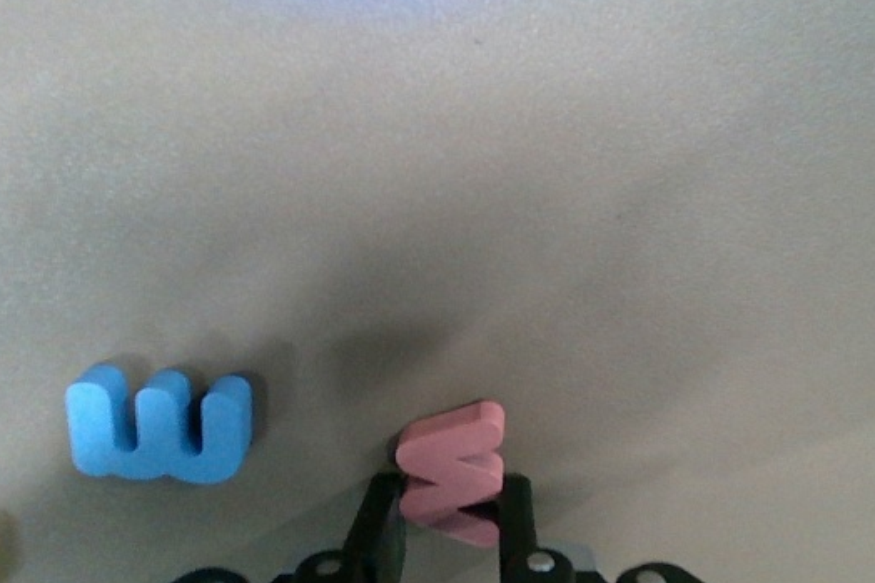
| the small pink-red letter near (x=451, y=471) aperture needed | 0.023 m |
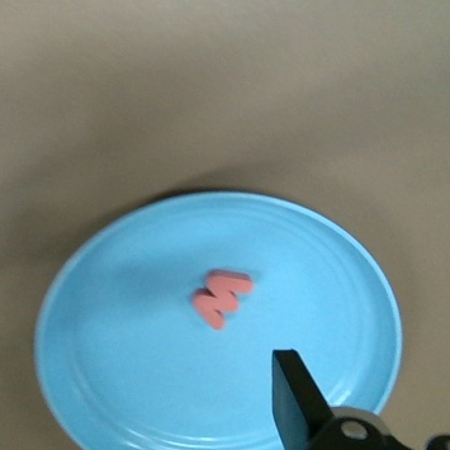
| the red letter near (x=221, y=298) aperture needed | 0.023 m |
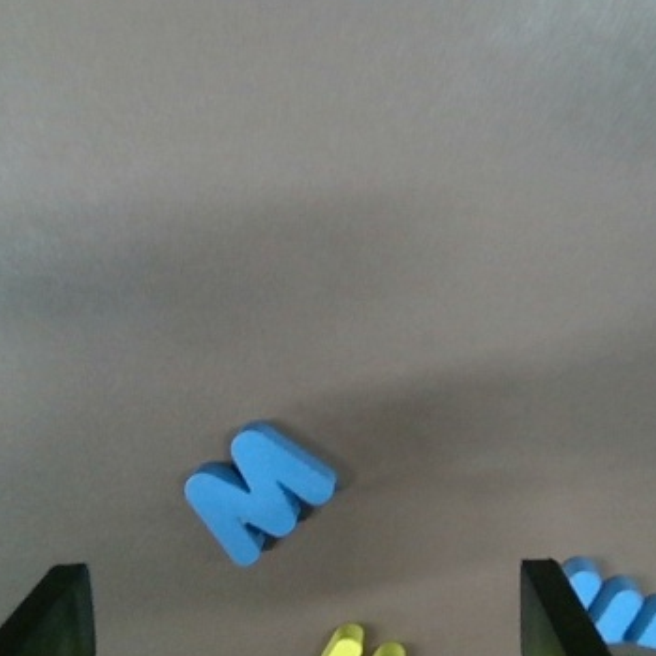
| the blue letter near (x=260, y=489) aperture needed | 0.037 m |
